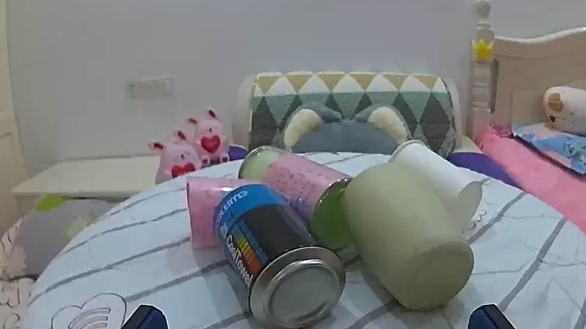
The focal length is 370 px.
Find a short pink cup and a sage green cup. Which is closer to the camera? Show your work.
Short pink cup: at (203, 191), depth: about 29.8 cm
Sage green cup: at (403, 231), depth: about 23.3 cm
Comparison: 23.3 < 29.8
Closer to the camera: sage green cup
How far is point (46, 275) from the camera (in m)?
0.272
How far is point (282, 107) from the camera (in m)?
1.151
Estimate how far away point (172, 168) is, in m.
0.769
